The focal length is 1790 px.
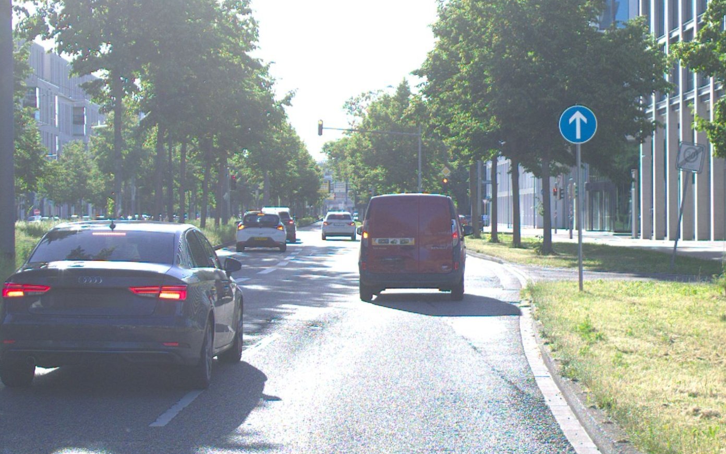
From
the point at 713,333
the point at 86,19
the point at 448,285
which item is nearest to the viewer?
the point at 713,333

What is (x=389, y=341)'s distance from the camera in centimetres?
2023

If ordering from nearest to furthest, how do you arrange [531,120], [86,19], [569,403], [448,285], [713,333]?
[569,403], [713,333], [448,285], [86,19], [531,120]

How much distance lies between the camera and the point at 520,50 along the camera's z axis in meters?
54.7

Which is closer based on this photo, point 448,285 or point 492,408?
point 492,408

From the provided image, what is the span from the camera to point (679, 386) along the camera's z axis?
1368cm

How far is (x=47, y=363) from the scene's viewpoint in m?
13.6

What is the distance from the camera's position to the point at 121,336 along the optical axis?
13.5m

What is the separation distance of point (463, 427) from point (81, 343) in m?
3.06

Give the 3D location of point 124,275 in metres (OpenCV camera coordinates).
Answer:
(-1.82, 0.37, 13.62)

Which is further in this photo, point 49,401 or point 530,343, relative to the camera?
point 530,343

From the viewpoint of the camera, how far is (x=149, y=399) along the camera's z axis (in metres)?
14.1

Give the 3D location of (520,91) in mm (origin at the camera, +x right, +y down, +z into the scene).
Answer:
(4774, -4088, 54212)

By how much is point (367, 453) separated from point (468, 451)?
0.69 m

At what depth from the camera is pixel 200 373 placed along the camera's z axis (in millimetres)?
14144

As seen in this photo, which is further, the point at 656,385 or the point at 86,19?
the point at 86,19

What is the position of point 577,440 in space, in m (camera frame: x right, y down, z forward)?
(1.45, 1.44, 12.10)

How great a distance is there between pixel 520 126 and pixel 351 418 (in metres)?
54.5

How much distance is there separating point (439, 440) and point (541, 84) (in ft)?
141

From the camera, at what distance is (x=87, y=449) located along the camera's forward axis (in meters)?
11.3

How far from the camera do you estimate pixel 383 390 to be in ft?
48.9

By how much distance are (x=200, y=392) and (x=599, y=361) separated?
3701 millimetres

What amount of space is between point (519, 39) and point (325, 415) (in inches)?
1641
